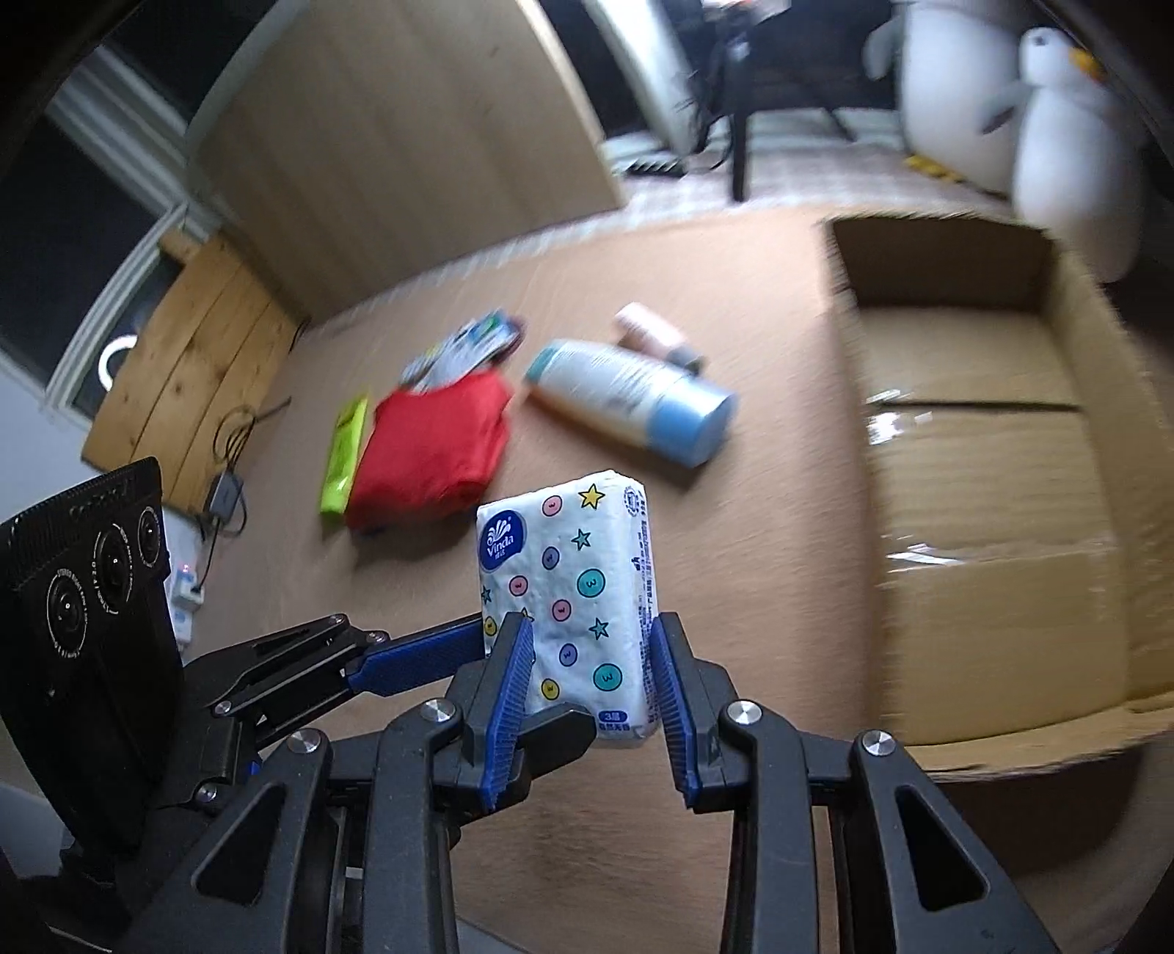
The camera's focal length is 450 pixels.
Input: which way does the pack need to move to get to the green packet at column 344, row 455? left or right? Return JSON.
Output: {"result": "left"}
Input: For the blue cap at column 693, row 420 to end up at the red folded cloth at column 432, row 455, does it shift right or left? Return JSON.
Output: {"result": "left"}
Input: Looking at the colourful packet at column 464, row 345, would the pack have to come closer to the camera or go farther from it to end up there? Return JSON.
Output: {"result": "farther"}
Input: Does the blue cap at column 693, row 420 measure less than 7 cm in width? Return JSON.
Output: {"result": true}
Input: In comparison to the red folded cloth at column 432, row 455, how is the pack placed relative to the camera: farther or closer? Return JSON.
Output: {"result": "closer"}
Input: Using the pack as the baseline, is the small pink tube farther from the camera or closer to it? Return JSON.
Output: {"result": "farther"}
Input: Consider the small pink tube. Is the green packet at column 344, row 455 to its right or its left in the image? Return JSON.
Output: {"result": "left"}
